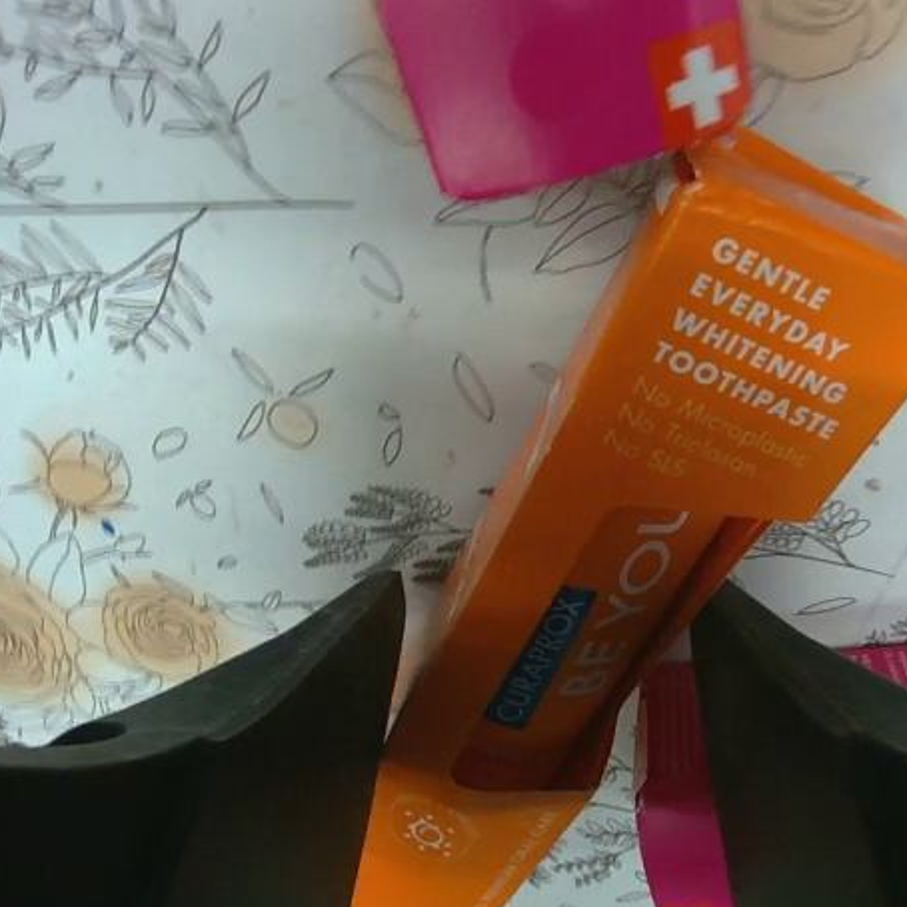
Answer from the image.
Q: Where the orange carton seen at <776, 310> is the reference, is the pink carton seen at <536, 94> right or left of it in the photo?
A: left
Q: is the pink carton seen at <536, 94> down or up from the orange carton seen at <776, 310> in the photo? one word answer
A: up
